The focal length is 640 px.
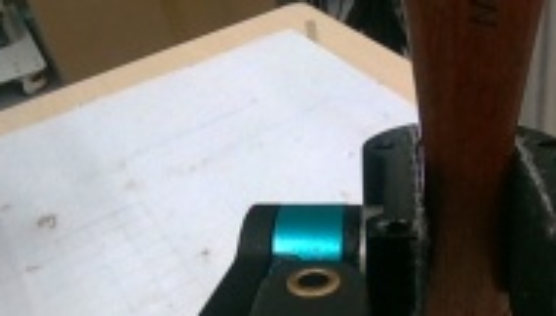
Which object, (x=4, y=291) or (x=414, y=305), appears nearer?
(x=414, y=305)

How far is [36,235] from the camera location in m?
0.570

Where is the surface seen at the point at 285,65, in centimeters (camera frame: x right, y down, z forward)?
(1.1, -10.5, 73.2)

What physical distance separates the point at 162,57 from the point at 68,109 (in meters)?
0.131

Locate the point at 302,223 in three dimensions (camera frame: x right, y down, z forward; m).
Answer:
(0.004, 0.009, 0.085)

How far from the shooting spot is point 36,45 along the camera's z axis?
2285 mm

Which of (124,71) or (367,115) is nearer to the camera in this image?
(367,115)

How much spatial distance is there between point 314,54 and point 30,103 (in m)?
0.328

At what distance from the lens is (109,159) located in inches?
25.24

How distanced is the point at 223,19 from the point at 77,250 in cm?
176.8

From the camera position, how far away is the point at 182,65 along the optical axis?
0.793 meters

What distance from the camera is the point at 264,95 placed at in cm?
68.8

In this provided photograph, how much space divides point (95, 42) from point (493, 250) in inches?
84.00

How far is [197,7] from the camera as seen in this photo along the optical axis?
2168 millimetres

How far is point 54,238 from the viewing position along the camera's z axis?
563 millimetres

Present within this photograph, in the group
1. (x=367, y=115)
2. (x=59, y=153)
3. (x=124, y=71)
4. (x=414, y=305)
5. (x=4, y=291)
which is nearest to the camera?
(x=414, y=305)

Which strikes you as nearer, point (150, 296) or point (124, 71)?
point (150, 296)

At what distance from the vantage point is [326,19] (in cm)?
83.9

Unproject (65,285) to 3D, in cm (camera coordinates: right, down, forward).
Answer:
(-15.5, 9.5, 51.2)

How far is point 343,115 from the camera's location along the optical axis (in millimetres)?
630

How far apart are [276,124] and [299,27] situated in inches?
9.34

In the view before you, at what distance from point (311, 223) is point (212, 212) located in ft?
1.541

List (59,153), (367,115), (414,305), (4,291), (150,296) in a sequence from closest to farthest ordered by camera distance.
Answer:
(414,305)
(150,296)
(4,291)
(367,115)
(59,153)
